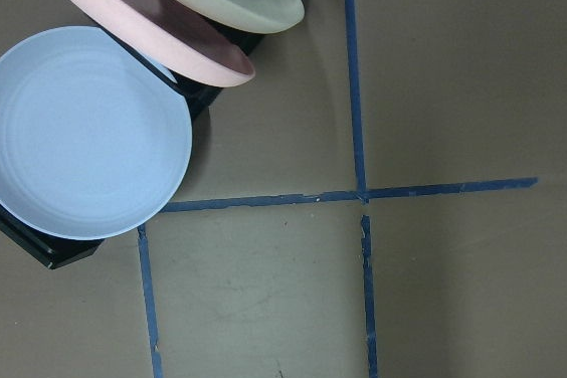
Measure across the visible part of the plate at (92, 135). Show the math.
True size ≈ 19.8 cm
Edges: (91, 27), (91, 238)
Size in the image = 238 − 27 = 211 px
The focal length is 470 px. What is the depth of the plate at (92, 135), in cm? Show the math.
Depth = focal length × true size / size in the image = 470 × 19.8 / 211 = 44.1 cm
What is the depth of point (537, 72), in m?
0.477
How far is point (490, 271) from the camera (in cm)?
50.5
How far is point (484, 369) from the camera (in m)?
0.520
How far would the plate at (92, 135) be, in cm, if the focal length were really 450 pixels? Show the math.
Depth = focal length × true size / size in the image = 450 × 19.8 / 211 = 42.2 cm
